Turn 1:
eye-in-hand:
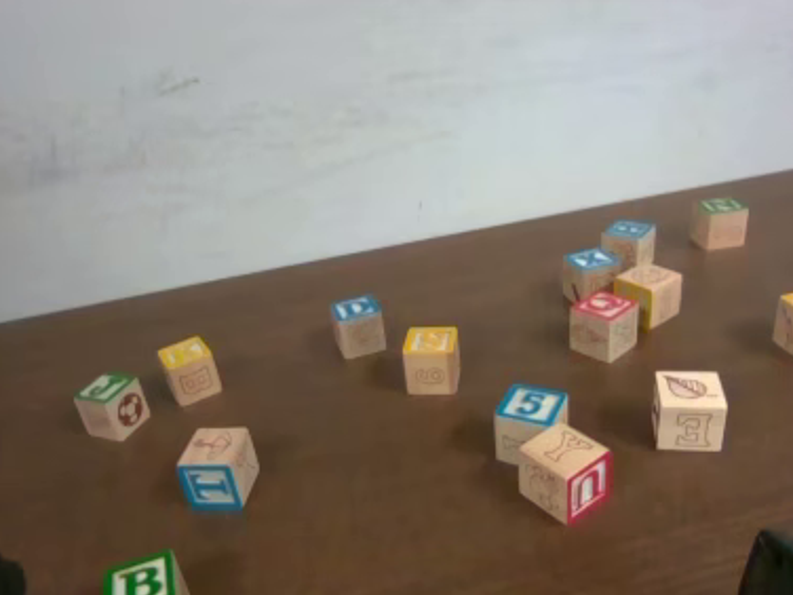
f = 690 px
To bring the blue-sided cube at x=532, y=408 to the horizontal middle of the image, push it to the left.
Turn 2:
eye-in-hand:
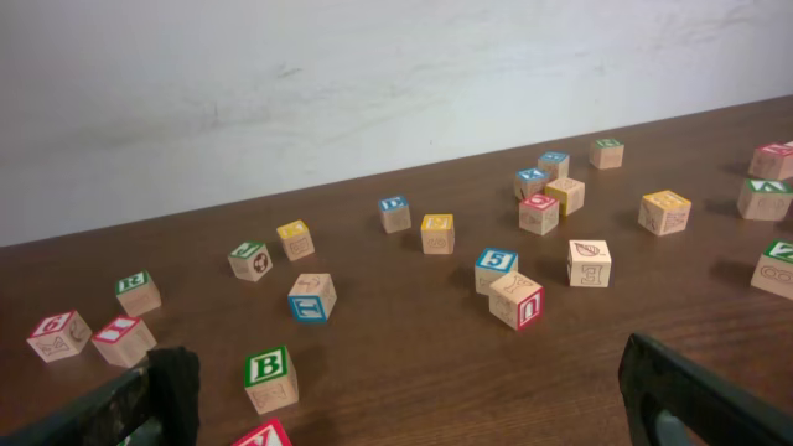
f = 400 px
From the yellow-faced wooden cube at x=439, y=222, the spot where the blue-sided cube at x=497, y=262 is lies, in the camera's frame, 44mm right, 35mm down and 69mm back.
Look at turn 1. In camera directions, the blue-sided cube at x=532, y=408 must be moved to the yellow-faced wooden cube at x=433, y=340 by 44mm left, 35mm up and 69mm forward.
